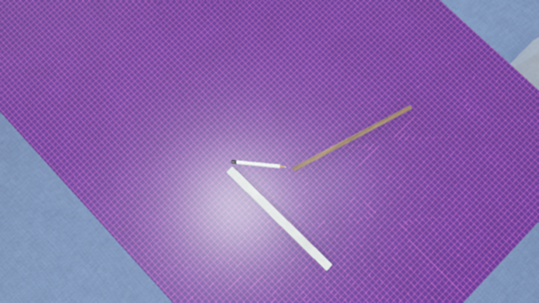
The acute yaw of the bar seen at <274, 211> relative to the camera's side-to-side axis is 44 degrees.
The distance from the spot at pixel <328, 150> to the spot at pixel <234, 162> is 21 centimetres.
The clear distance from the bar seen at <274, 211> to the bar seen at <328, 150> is 9 centimetres.
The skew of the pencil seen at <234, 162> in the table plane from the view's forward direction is 81 degrees.
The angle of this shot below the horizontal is 83 degrees.
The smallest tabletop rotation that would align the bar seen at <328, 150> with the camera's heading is 66 degrees.
